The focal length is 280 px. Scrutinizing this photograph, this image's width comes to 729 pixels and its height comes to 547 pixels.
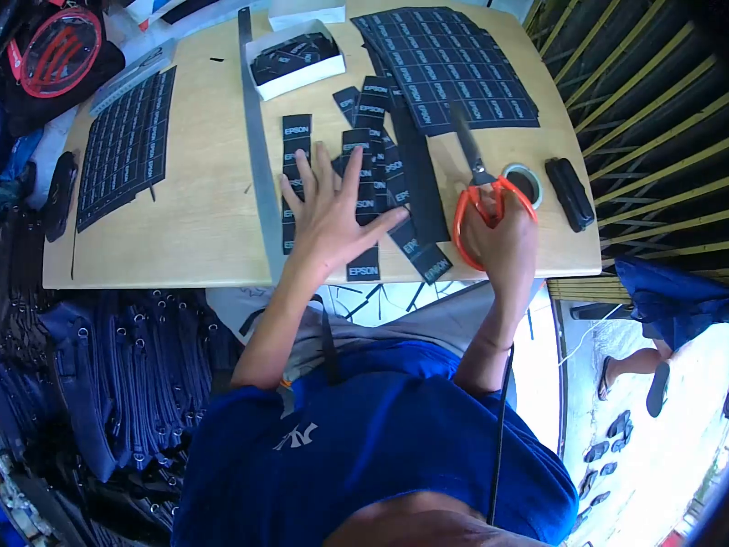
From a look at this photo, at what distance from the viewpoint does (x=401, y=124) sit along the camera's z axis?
335 millimetres

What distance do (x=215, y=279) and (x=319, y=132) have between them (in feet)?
0.78

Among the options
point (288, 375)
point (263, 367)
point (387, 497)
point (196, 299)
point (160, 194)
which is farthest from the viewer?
point (196, 299)

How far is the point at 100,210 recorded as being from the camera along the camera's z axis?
338mm

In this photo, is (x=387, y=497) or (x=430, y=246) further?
(x=430, y=246)

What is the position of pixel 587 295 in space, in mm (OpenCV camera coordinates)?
(843, 80, 799)

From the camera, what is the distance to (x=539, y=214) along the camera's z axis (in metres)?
0.32

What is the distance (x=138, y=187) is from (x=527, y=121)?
633 millimetres

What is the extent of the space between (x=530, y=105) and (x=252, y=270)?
1.591ft

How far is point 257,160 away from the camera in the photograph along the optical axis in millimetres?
338

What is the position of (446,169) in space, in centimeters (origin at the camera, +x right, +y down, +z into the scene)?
(10.7, -13.2, 32.9)

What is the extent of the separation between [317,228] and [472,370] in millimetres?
254

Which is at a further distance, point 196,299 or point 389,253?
point 196,299

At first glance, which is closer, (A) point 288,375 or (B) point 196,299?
(A) point 288,375

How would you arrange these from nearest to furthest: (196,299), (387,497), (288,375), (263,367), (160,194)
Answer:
1. (387,497)
2. (263,367)
3. (160,194)
4. (288,375)
5. (196,299)

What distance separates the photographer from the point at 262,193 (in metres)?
0.34

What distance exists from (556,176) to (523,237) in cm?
16.8

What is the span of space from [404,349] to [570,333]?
1032 mm

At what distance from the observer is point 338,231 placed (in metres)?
0.29

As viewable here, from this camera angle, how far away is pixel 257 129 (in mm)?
342

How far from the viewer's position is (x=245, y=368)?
311mm

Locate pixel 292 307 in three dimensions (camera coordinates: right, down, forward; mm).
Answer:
(-75, 35, 284)

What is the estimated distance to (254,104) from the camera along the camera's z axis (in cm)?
34.3
